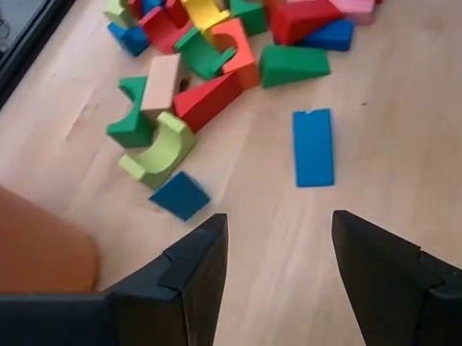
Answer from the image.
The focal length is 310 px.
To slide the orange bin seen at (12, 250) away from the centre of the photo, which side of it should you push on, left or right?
Right
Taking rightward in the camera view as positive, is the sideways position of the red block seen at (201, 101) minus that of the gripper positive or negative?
Negative
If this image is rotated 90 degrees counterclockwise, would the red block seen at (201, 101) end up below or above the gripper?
Below
